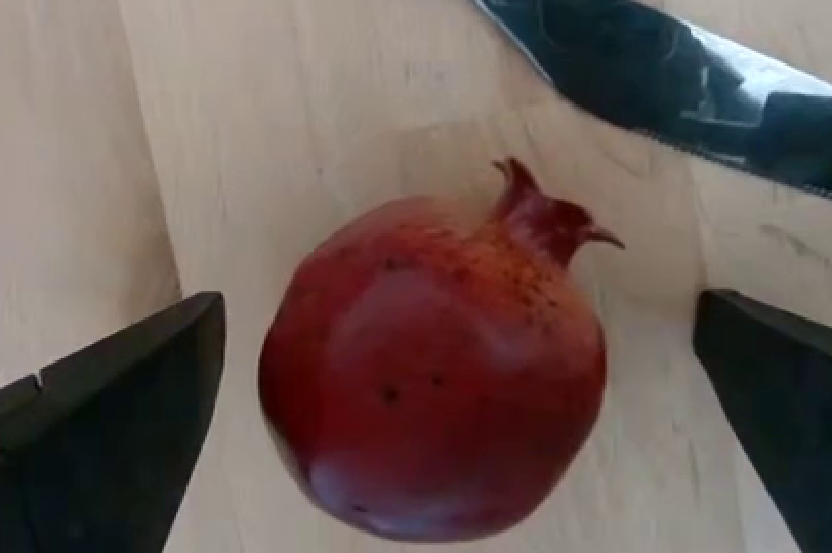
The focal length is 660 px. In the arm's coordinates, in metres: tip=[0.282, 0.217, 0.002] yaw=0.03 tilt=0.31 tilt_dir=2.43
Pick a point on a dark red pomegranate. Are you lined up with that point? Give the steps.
Dark red pomegranate: pixel (433, 357)
Spot straight below the gripper: (462, 316)
Gap right in the picture ≈ 0.001 m
Gap up in the picture ≈ 0.005 m, after correcting for the viewing angle (in raw pixels, the point is below the landing spot)
Picture right, in the arm's axes = (cos(yaw), sin(yaw)) = (cos(0.03), sin(0.03)) = (1.000, 0.030)
Picture up, in the arm's axes = (-sin(yaw), cos(yaw)) = (-0.030, 1.000)
Move = gap right × picture right + gap up × picture up = 0.001 × (1.000, 0.030) + 0.005 × (-0.030, 1.000) = (0.001, 0.005) m
Target = tip + move = (0.282, 0.217) + (0.001, 0.005) = (0.283, 0.222) m
Distance to move = √(0.001² + 0.005²) = 0.005 m
Lined up (within 0.02 m)? 0.005 < 0.02, so yes
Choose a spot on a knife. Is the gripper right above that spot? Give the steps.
Knife: pixel (648, 70)
Spot straight below the gripper: (462, 316)
Gap right in the picture ≈ 0.027 m
Gap up in the picture ≈ 0.040 m
Picture right, in the arm's axes = (cos(yaw), sin(yaw)) = (cos(0.03), sin(0.03)) = (1.000, 0.030)
Picture up, in the arm's axes = (-sin(yaw), cos(yaw)) = (-0.030, 1.000)
Move = gap right × picture right + gap up × picture up = 0.027 × (1.000, 0.030) + 0.040 × (-0.030, 1.000) = (0.026, 0.041) m
Target = tip + move = (0.282, 0.217) + (0.026, 0.041) = (0.308, 0.258) m
Distance to move = √(0.026² + 0.041²) = 0.049 m
Lined up (within 0.02 m)? 0.049 ≥ 0.02, so no
